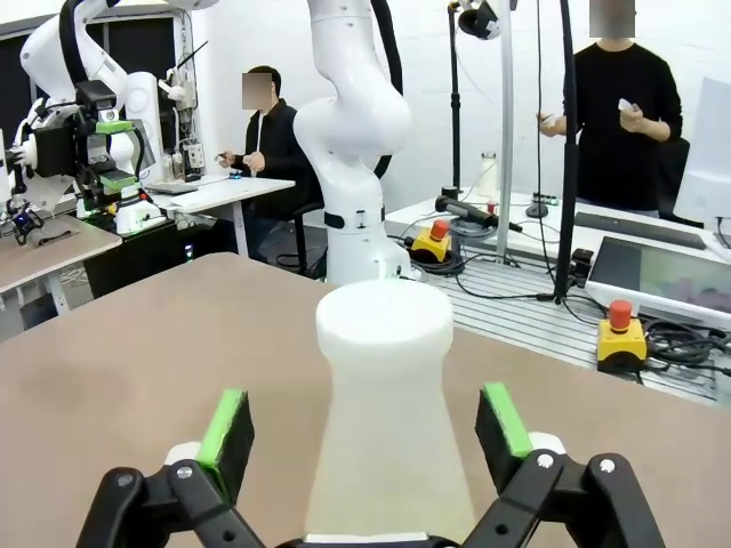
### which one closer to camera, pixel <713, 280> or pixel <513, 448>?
pixel <513, 448>

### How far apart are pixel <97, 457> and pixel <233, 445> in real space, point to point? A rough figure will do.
277 mm

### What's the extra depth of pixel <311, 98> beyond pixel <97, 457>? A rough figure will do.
3008 mm

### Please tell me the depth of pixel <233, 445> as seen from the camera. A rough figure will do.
113 mm

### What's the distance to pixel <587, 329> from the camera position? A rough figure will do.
669 mm

